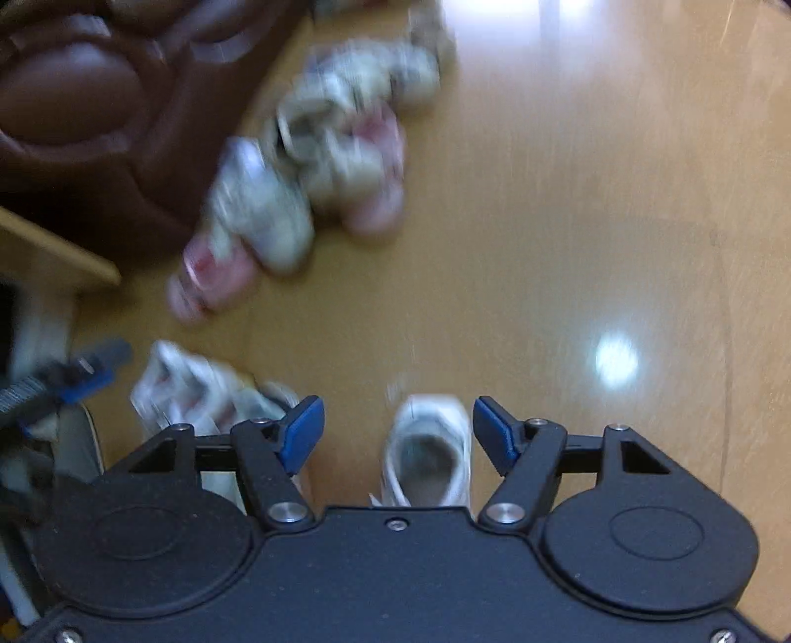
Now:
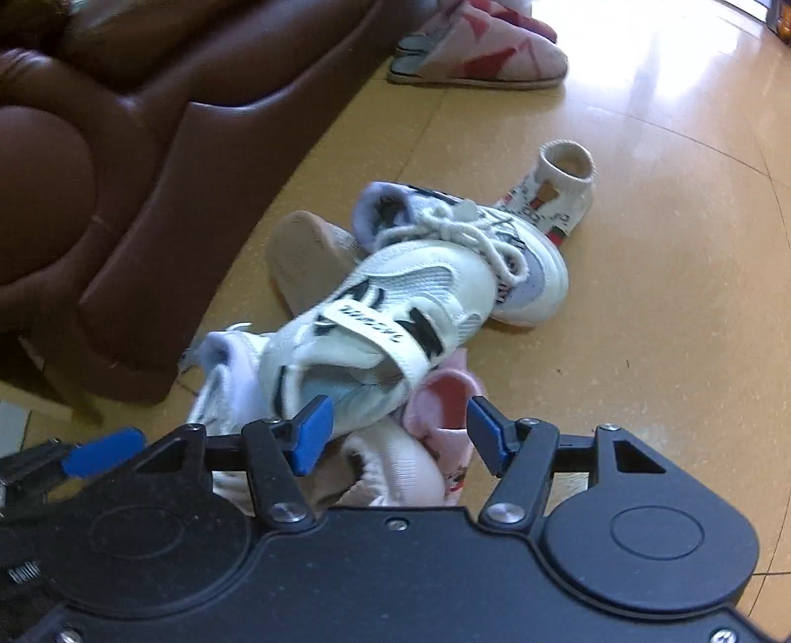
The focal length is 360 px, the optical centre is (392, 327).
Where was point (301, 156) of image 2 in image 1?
[263, 82]
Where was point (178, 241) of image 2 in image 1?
[192, 129]
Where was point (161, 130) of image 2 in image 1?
[176, 62]
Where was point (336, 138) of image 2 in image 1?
[285, 67]
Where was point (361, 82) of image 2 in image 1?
[293, 33]
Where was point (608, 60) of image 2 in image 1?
out of view
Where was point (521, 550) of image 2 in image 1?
on the gripper
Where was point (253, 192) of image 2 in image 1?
[236, 104]
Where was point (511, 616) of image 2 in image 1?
on the gripper
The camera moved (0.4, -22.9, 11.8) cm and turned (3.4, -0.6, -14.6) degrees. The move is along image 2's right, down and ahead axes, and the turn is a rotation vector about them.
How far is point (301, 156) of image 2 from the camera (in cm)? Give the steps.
In image 1: (263, 82)
Lens distortion: too large to triangulate
Depth ≈ 40.5 cm
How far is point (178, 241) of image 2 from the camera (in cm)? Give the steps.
In image 1: (192, 129)
Lens distortion: too large to triangulate
Depth ≈ 28.7 cm
